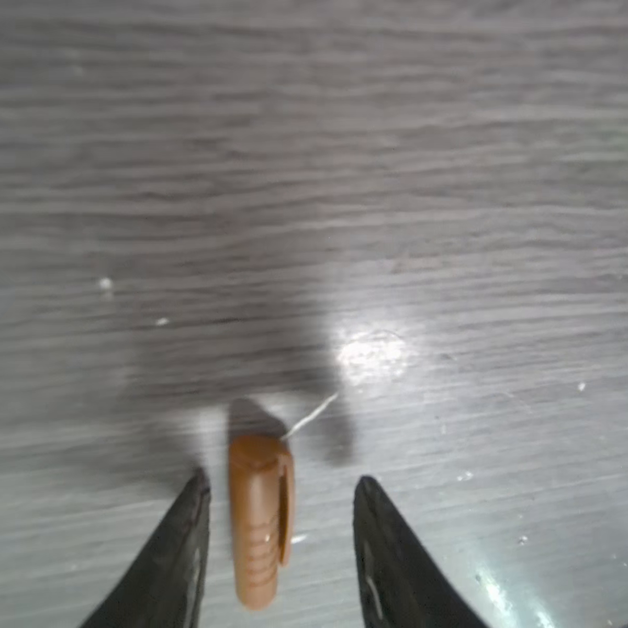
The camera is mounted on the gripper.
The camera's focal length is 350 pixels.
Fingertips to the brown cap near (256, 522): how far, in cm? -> 0.9
